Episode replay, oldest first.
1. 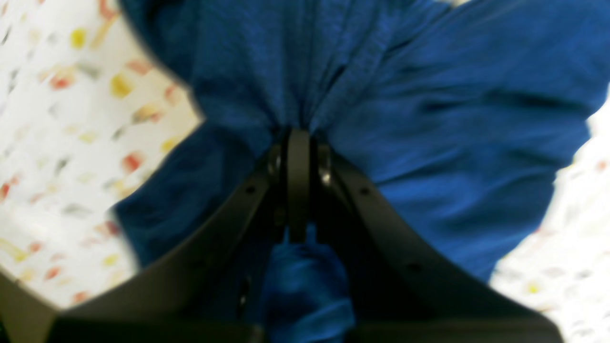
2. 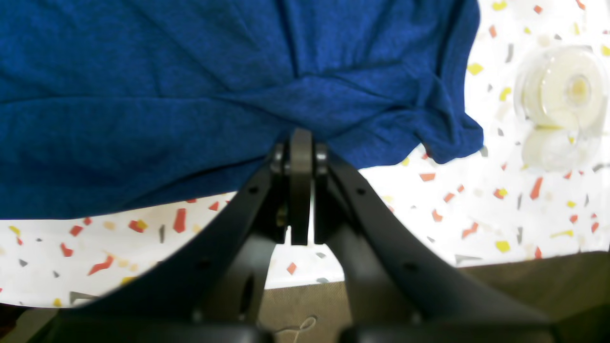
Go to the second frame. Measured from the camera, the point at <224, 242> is 6.4 cm away.
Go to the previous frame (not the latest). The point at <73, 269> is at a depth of 19.5 cm.
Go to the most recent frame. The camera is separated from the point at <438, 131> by 20.5 cm.
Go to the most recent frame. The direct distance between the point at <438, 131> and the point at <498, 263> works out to 13.5 cm.
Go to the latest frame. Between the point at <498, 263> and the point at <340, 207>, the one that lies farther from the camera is the point at <498, 263>.
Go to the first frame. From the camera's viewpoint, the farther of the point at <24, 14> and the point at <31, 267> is the point at <31, 267>.
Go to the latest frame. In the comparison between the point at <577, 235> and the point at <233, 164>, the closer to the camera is the point at <233, 164>.
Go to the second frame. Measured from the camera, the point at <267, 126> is 19.7 cm away.
